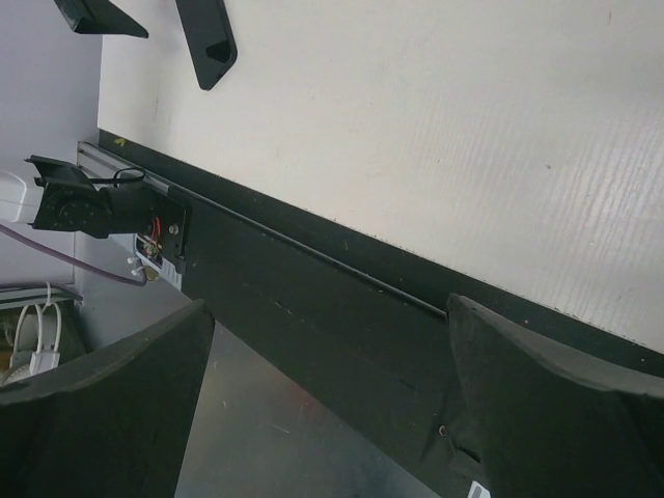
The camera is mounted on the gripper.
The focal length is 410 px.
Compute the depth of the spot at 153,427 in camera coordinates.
The depth is 3.9 inches.
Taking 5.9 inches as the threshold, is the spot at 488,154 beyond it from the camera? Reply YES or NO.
YES
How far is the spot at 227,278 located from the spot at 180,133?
About 8.1 inches, straight-line.
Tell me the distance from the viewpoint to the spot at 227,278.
Looks like 18.4 inches.
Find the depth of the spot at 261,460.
Its depth is about 17.8 inches.
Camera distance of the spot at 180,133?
About 20.5 inches.
